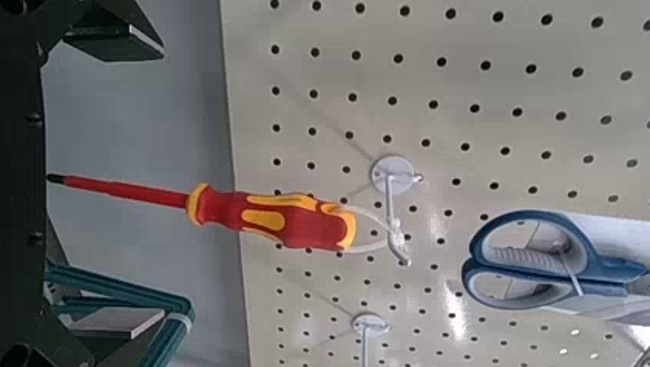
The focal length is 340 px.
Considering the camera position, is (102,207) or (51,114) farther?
(102,207)

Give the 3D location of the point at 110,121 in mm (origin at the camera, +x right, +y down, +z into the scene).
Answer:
(-209, -61, 326)

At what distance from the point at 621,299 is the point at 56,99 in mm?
476

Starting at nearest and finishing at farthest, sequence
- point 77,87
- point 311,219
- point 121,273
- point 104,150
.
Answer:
point 311,219 < point 77,87 < point 104,150 < point 121,273

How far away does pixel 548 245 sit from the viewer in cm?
18.5

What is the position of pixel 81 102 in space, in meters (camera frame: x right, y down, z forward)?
(-0.234, -0.078, 0.322)

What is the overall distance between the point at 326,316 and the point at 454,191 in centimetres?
18.9

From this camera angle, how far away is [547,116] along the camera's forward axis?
0.755ft

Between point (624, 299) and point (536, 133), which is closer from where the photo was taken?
point (624, 299)

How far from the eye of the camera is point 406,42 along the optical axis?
22.3 centimetres

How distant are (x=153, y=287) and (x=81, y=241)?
10.3 cm

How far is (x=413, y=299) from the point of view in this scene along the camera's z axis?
0.32 meters

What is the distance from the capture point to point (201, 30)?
27.6cm

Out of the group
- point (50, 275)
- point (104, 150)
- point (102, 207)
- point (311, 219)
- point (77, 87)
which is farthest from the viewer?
point (102, 207)

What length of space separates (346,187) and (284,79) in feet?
0.32

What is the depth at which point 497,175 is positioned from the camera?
10.00 inches

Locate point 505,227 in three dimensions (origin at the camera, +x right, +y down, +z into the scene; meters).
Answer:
(0.148, 0.036, 0.271)

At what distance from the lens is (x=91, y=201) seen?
1.231ft

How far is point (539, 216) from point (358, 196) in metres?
0.14

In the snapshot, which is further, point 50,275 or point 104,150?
point 104,150

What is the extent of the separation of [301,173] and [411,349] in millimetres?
231

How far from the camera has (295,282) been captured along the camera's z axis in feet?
1.10

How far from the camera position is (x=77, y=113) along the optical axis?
1.076ft
